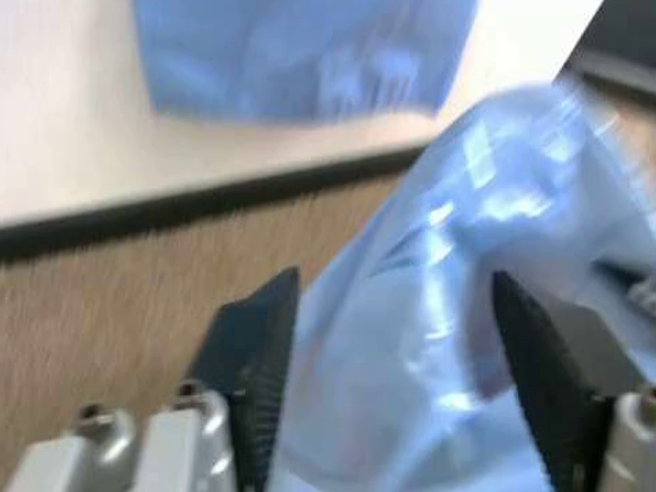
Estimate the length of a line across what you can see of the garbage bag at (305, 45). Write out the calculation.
True size ≈ 33.5 cm
Opposite edges: (141, 45), (463, 45)
Size in the image = 463 − 141 = 322 px
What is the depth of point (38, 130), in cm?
41.7
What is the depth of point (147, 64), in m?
0.401
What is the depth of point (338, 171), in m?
0.662
